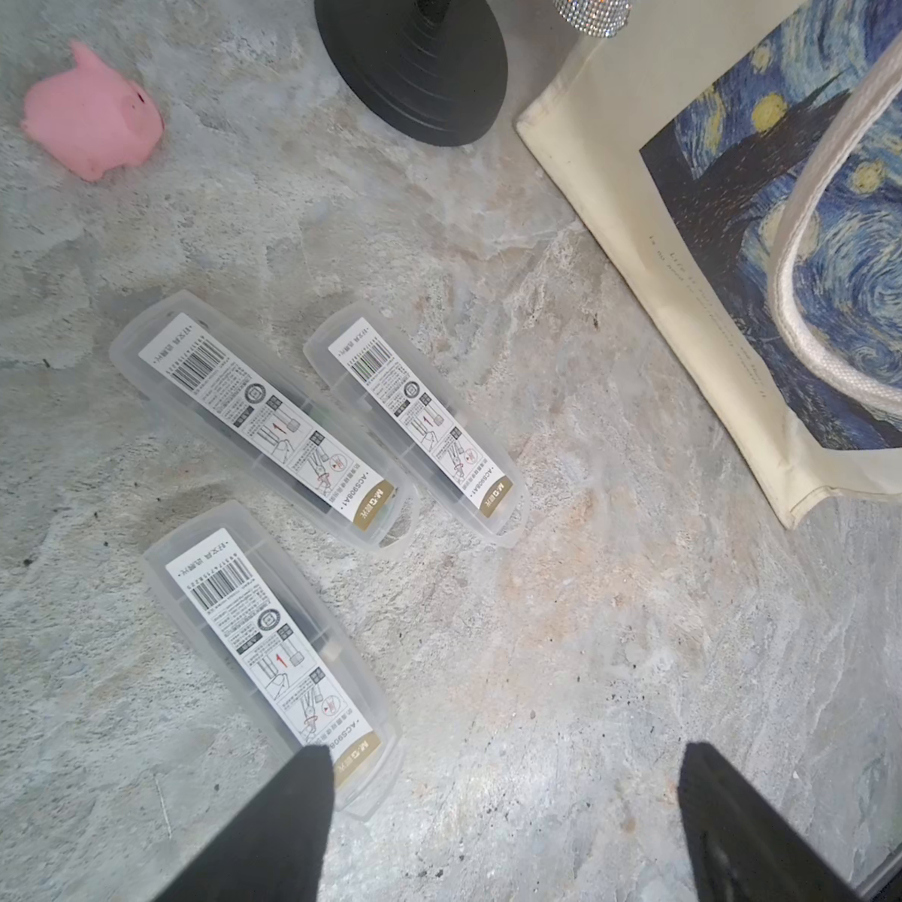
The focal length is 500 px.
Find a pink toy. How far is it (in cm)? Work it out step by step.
Location: (93, 120)
Opposite edges: (59, 162), (124, 77)
Size in pixels = sqrt((124 - 59)^2 + (162 - 77)^2) = 107 px
Real size: about 4.0 cm
Distance from the camera = focal length * real size / size in pixels = 500 * 4.0 / 107 = 18.7 cm
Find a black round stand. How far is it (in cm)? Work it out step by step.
Location: (419, 54)
Opposite edges: (340, 73), (506, 73)
Size in pixels = 506 - 340 = 166 px
Real size: about 9.9 cm
Distance from the camera = focal length * real size / size in pixels = 500 * 9.9 / 166 = 29.8 cm
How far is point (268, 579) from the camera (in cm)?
20.6
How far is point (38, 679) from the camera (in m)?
0.181
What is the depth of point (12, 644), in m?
0.178
